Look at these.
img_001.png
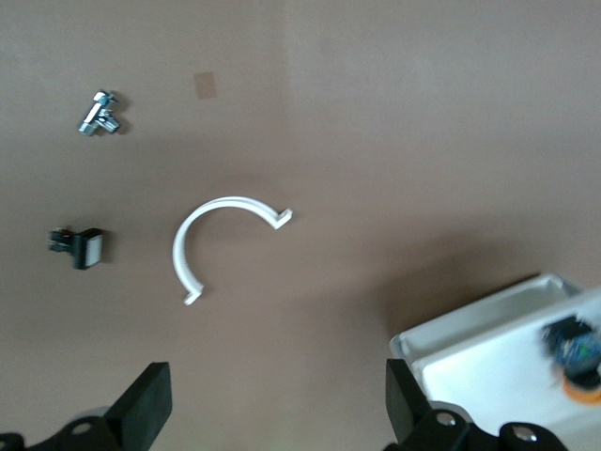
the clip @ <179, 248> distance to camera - 49.8 centimeters.
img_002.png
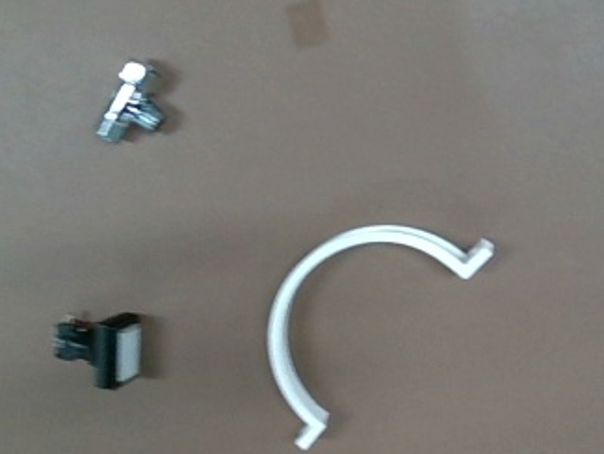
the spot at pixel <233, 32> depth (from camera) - 49.8 centimeters.
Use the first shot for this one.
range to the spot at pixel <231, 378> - 59.2 centimeters.
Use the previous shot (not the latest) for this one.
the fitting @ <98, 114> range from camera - 43.8 centimeters.
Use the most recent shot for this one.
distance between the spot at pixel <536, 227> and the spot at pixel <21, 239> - 37.4 centimeters.
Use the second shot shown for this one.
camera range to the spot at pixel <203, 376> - 54.1 centimeters.
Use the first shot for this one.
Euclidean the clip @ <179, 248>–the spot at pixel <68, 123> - 20.7 centimeters.
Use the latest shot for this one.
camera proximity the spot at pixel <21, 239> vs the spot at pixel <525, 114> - The spot at pixel <525, 114>.
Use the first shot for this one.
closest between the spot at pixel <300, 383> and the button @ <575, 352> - The button @ <575, 352>.
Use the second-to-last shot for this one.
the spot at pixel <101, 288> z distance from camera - 52.5 centimeters.
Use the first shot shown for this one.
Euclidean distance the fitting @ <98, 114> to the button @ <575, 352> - 64.5 centimeters.
